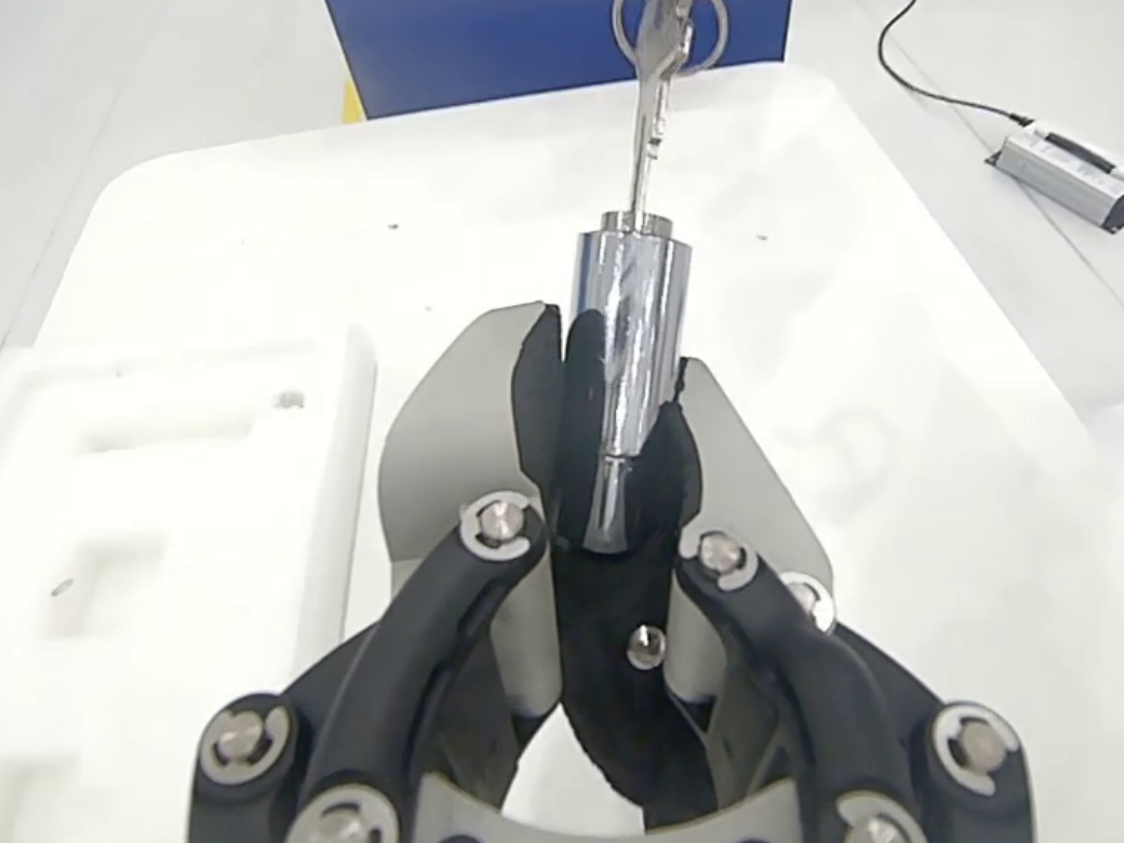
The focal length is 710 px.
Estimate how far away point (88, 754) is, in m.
0.26
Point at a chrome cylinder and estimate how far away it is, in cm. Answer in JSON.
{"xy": [630, 271], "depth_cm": 11.3}
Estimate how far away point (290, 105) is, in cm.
171.5
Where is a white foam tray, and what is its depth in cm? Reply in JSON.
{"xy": [129, 542], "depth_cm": 31.9}
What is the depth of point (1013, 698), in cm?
28.6
